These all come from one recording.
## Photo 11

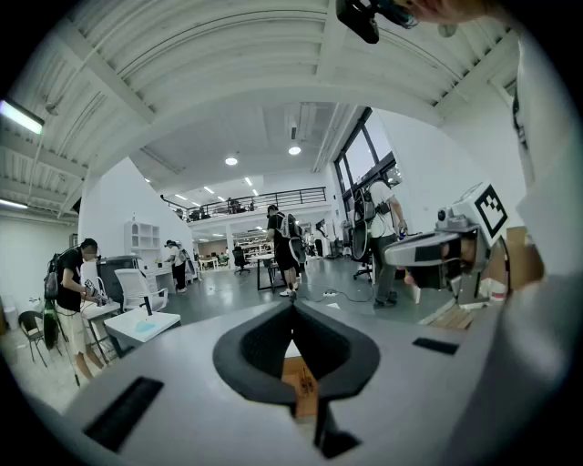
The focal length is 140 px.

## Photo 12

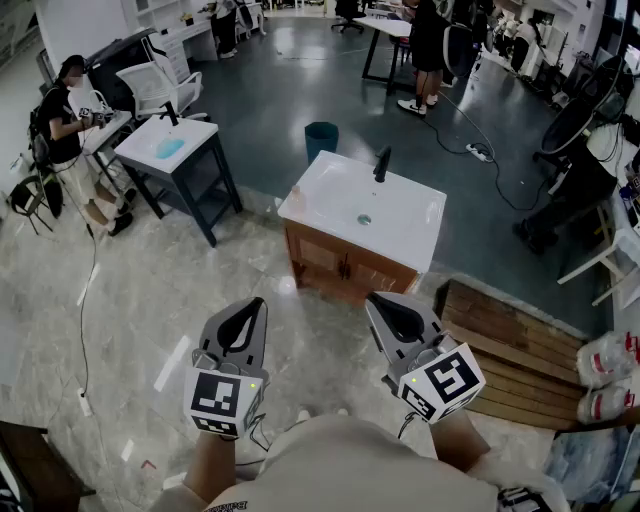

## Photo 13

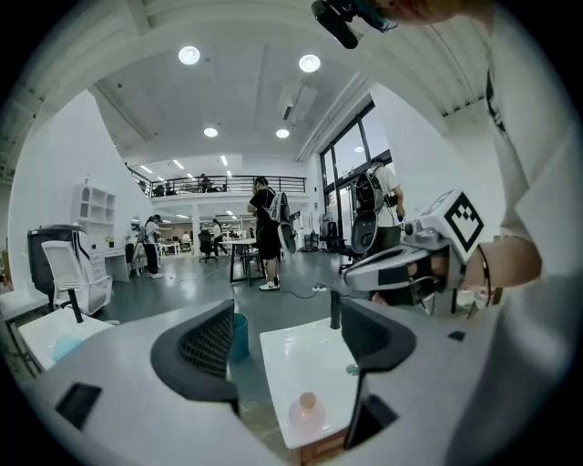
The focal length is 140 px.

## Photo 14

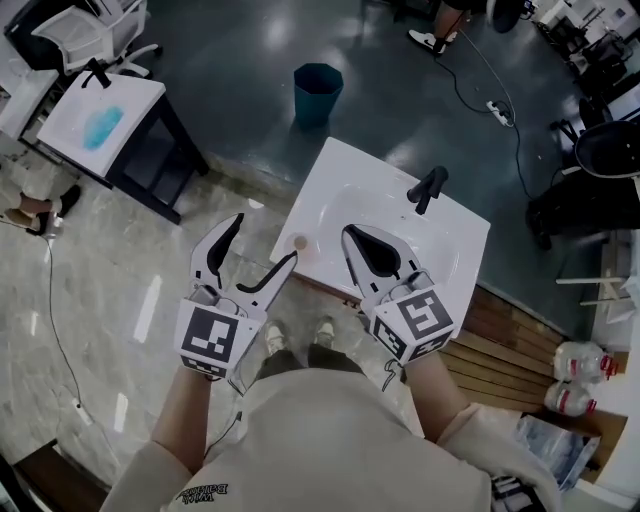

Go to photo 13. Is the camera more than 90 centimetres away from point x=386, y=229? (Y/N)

Y

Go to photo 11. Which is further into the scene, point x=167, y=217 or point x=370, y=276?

point x=167, y=217

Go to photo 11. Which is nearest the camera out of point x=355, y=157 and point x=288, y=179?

point x=355, y=157

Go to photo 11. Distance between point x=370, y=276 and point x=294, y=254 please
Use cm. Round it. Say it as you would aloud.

one hundred eighty centimetres

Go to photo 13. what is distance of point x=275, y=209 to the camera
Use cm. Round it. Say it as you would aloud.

one hundred ninety-one centimetres

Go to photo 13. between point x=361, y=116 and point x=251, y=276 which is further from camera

point x=361, y=116

